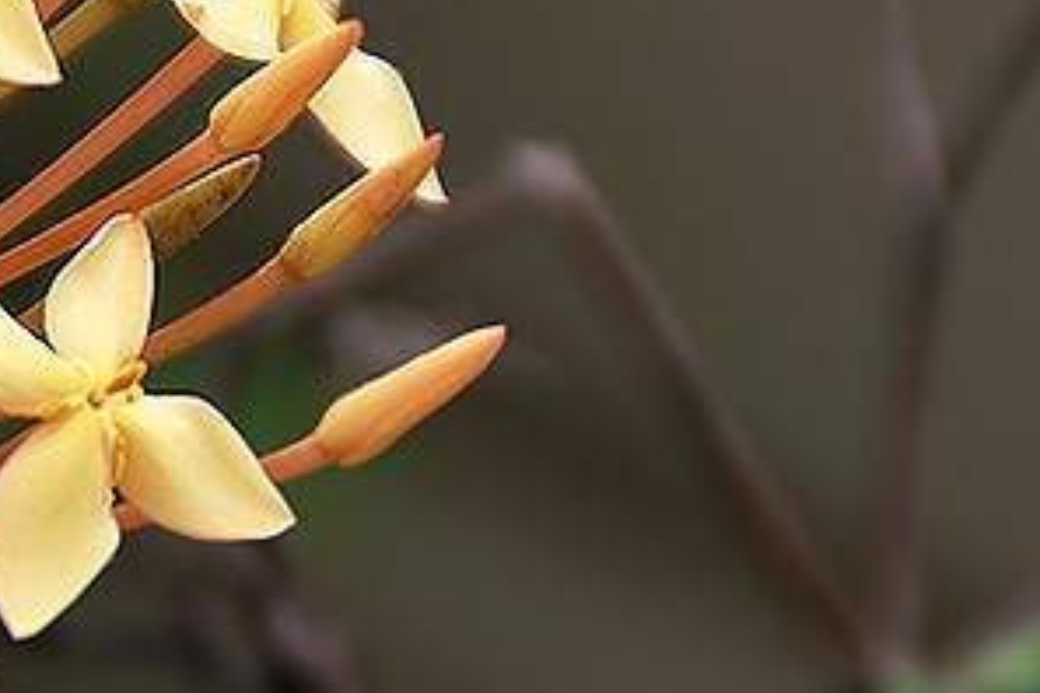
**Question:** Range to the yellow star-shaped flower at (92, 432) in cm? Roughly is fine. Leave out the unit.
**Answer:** 15

